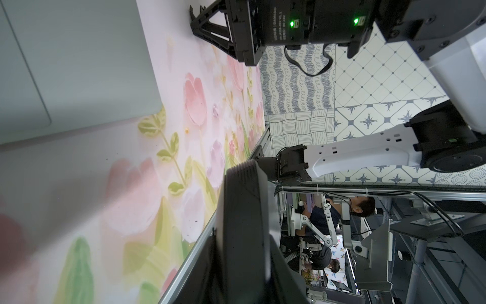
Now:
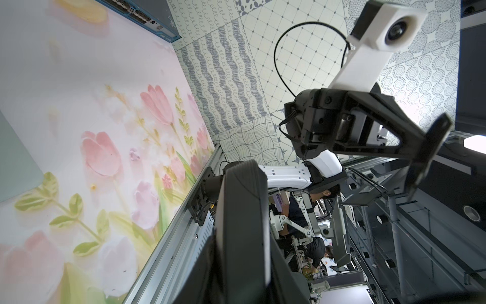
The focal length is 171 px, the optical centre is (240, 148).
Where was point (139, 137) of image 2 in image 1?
[221, 95]
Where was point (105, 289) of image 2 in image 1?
[183, 232]
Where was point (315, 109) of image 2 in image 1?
moved
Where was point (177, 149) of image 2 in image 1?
[242, 118]
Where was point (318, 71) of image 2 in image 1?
[411, 72]
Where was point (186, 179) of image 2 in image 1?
[244, 151]
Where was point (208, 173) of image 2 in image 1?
[259, 151]
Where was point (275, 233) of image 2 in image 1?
[292, 230]
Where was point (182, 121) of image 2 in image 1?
[249, 92]
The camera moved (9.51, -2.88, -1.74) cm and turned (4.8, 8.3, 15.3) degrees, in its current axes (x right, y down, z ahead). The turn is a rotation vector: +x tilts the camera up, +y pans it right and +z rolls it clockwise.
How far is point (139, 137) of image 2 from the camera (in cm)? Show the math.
Match in image 1: (221, 95)
Lens distortion: small
Corrected for the turn = (221, 95) rotated by (-4.8, -8.3, -15.3) degrees = (185, 119)
Shift in x = 185 − 139 = 46 px
Pixels from centre = 185 − 240 = -55 px
Depth = (focal length × move right − pixels from centre × move ahead) / shift = (171 × 9.51 − (-55) × (-1.74)) / 46 = (1626.21 − 95.7) / 46 = 1530.51 / 46 = 33.3 cm
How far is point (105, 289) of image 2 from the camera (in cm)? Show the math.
Match in image 1: (183, 232)
Lens distortion: small, but non-square pixels can throw off triangulation
Depth ≈ 20.6 cm
